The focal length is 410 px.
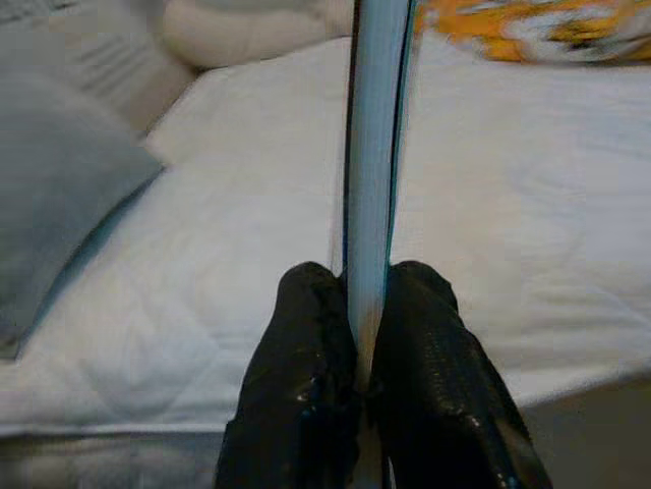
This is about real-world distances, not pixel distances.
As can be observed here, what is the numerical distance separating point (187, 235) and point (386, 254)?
491mm

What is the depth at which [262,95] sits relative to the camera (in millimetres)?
947

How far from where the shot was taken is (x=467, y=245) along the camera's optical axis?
40.9 centimetres

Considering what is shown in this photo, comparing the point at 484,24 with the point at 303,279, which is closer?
the point at 303,279

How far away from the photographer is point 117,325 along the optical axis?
433 millimetres

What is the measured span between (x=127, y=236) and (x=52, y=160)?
0.128m

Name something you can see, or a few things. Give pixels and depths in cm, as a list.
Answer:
- thin pale blue strip (375, 153): 7.0 cm

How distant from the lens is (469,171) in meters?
0.505

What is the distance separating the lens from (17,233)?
44.7 cm

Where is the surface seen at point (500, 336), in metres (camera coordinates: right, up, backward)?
(0.152, -0.081, -0.358)

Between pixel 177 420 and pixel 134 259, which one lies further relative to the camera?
pixel 134 259

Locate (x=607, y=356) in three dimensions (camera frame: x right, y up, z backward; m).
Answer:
(0.234, -0.093, -0.341)

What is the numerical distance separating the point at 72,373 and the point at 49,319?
0.285ft

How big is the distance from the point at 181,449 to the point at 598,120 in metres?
0.613

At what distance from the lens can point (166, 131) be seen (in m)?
0.905

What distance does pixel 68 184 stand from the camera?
0.522 meters

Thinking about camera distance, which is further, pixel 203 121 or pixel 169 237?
pixel 203 121

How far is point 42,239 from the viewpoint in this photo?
475mm
